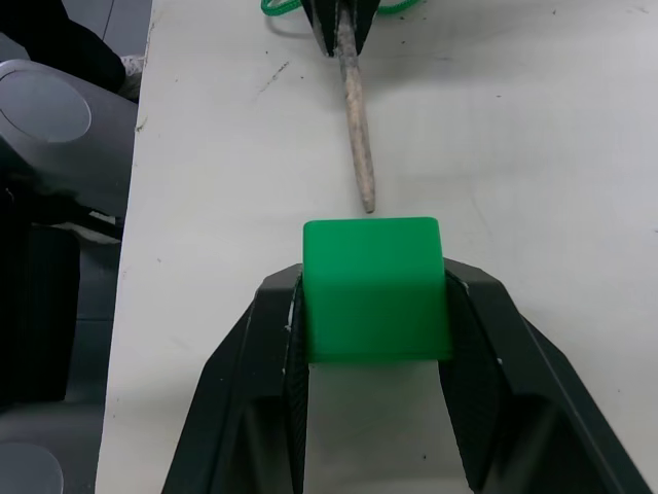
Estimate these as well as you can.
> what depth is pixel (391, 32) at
13.6 centimeters.
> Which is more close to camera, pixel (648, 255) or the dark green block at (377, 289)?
The dark green block at (377, 289).
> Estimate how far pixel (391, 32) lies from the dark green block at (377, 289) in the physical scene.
10.0 centimeters.
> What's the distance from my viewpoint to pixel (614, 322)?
10.1 centimeters.
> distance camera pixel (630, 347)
9.9 centimeters.
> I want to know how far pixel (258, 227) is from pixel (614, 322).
9.7 centimeters.
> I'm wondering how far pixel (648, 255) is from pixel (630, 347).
2.6 centimeters.
